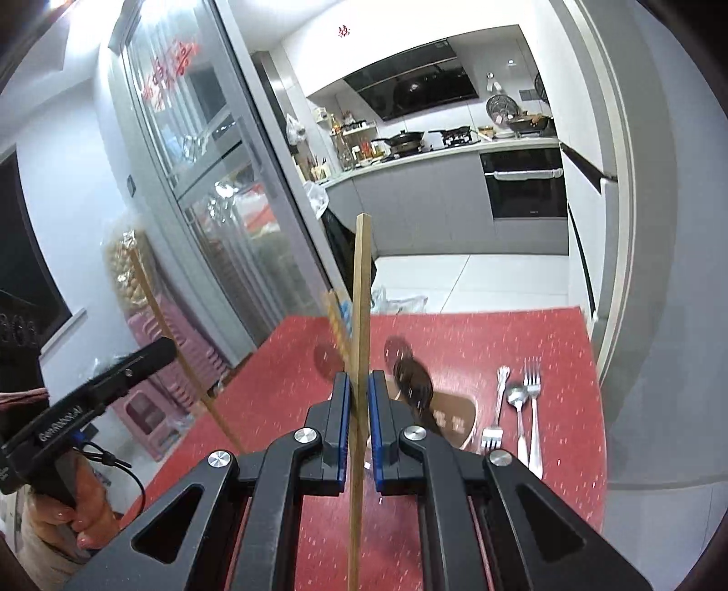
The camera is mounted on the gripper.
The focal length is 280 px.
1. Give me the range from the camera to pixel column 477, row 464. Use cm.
The depth of pixel column 477, row 464 is 6.8 centimetres.
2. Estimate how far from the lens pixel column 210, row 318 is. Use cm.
Pixel column 210, row 318 has a depth from the camera of 121.4 centimetres.
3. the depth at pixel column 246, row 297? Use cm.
Along the camera's viewing axis, pixel column 246, row 297 is 111.1 centimetres out.
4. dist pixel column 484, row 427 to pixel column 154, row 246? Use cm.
As the crow flies, pixel column 484, row 427 to pixel column 154, row 246 is 163.9 centimetres.
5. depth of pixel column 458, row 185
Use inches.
The depth of pixel column 458, row 185 is 64.1 inches.
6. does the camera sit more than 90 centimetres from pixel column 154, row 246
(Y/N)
Y
